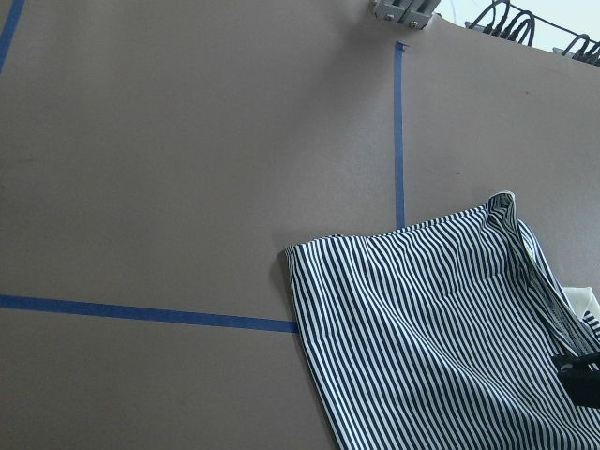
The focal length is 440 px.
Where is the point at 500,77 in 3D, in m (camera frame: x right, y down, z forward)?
(0.257, -0.194, 0.561)

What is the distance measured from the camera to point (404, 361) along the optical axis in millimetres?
404

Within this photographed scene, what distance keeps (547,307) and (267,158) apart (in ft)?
1.08

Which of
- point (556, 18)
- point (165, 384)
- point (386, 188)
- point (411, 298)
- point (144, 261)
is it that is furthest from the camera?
point (556, 18)

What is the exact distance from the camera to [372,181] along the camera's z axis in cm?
46.0

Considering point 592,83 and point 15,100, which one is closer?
point 15,100

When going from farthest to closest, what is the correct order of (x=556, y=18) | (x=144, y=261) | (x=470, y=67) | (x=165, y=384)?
(x=556, y=18) → (x=470, y=67) → (x=144, y=261) → (x=165, y=384)

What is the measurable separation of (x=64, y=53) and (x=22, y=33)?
1.61 inches

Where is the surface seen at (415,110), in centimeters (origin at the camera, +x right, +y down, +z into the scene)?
(13.4, -13.6, 50.6)

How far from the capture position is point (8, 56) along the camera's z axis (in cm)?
39.4

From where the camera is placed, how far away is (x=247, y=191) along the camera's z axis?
0.42 m

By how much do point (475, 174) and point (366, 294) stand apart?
20.6 centimetres

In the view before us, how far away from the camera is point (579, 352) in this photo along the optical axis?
17.64 inches

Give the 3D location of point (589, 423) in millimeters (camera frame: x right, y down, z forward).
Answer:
(288, 196, 432)

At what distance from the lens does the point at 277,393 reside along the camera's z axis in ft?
1.22

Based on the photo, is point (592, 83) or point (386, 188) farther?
point (592, 83)

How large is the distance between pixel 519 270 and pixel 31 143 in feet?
1.61

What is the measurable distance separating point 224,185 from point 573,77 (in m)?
0.52

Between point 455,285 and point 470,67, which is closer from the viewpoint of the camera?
point 455,285

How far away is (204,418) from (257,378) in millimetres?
52

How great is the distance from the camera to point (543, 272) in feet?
1.55

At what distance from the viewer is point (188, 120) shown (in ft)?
1.39

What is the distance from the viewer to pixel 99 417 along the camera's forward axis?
12.99 inches
